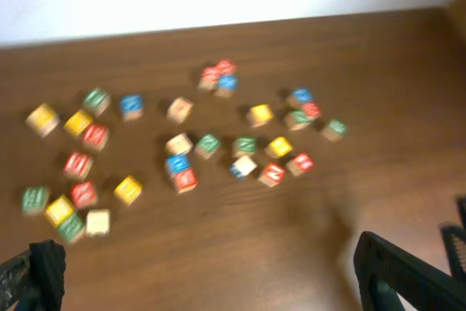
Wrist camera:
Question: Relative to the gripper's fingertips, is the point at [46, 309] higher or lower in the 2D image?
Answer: Lower

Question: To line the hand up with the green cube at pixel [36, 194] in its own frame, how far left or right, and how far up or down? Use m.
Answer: Left 0.256 m, down 0.174 m

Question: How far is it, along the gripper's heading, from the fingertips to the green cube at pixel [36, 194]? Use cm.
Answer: About 29.2 cm

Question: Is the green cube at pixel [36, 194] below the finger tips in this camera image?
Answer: No

